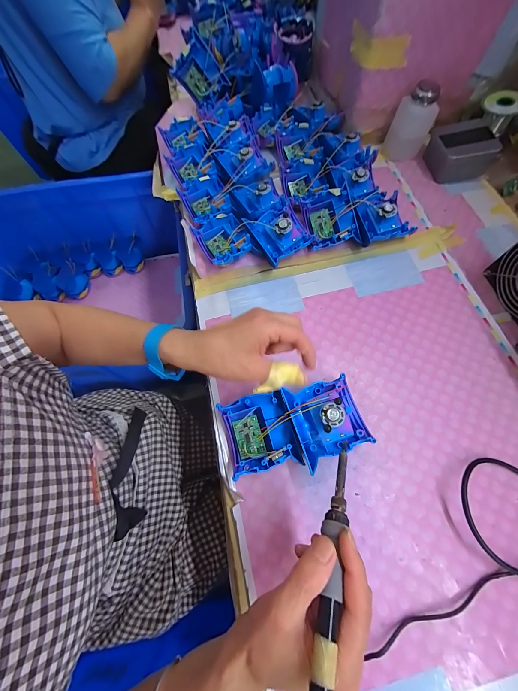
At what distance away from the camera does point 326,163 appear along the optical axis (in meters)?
0.427

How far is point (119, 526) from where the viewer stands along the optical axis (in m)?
0.317

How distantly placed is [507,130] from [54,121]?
1019mm

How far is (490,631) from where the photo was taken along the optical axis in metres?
0.245

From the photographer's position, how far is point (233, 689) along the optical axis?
0.184m

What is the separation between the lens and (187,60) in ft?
1.558

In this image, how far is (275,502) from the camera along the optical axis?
0.291m

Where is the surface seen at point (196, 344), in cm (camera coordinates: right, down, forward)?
(-5.9, -0.1, 24.3)

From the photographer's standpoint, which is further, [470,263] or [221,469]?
[470,263]

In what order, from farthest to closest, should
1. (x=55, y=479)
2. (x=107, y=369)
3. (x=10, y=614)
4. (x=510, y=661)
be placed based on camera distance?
1. (x=107, y=369)
2. (x=510, y=661)
3. (x=55, y=479)
4. (x=10, y=614)

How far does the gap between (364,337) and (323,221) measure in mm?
197

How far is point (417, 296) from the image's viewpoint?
38.3cm

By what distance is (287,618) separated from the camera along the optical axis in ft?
0.554

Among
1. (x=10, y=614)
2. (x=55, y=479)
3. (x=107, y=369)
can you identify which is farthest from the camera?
(x=107, y=369)

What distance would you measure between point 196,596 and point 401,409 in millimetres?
429

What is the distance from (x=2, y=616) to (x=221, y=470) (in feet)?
0.603

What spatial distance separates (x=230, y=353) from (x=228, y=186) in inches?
12.87

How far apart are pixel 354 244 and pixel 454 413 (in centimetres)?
28.4

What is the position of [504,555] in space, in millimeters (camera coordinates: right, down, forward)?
(253, 216, 266)

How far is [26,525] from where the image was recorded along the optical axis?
176mm

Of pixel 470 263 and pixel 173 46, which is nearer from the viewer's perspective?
pixel 470 263

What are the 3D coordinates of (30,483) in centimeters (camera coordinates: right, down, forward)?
(-16.5, 10.0, 18.6)

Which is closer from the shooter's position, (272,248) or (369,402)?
(369,402)
